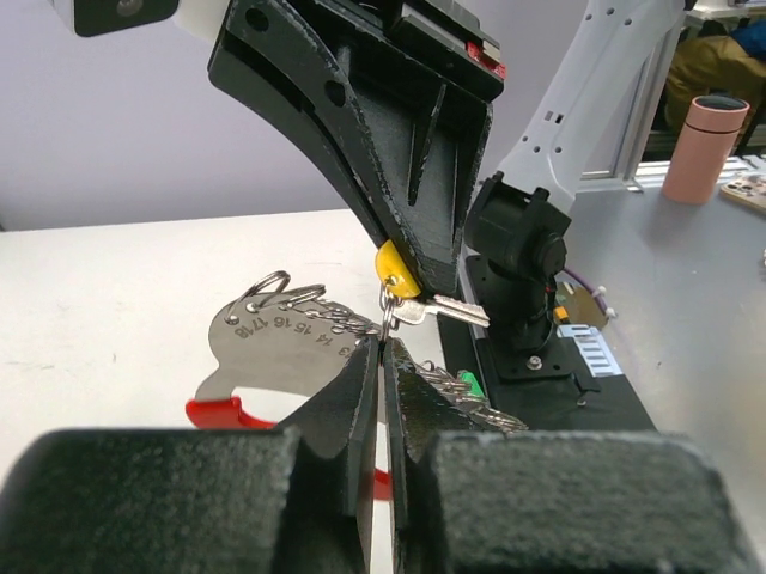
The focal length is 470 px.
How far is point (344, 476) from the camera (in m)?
0.045
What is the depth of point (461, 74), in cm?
17.6
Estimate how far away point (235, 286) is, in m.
0.571
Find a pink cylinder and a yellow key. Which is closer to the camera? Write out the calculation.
Pink cylinder: pixel (716, 116), depth ≈ 59.9 cm
Yellow key: pixel (391, 269), depth ≈ 16.9 cm
Comparison: 16.9 < 59.9
Closer to the camera: yellow key
